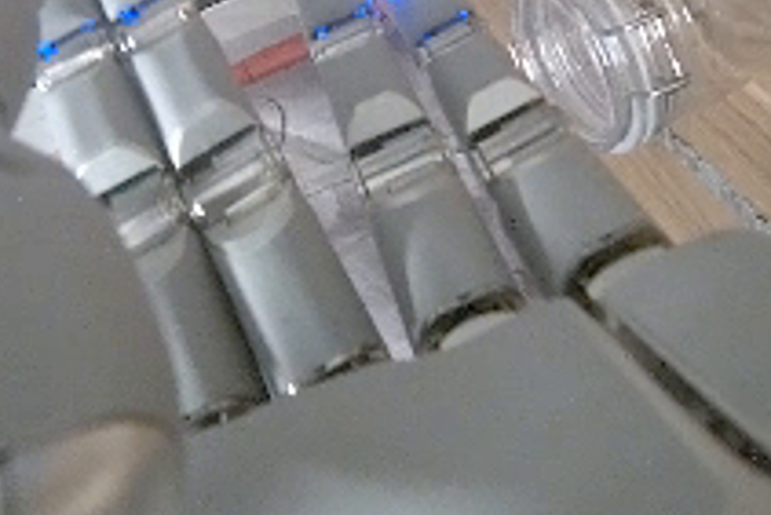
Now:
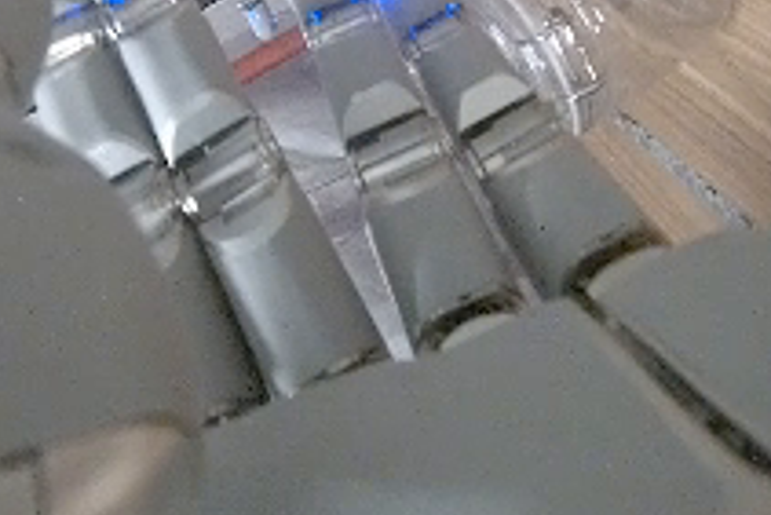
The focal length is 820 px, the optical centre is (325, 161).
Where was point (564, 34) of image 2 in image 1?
[653, 27]
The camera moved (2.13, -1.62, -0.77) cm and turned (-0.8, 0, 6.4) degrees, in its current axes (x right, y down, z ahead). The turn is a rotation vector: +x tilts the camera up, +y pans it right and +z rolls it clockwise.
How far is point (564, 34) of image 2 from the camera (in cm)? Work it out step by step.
Same point in image 1: (653, 27)
Lens distortion: small, but non-square pixels can throw off triangulation
Depth ≈ 27.5 cm
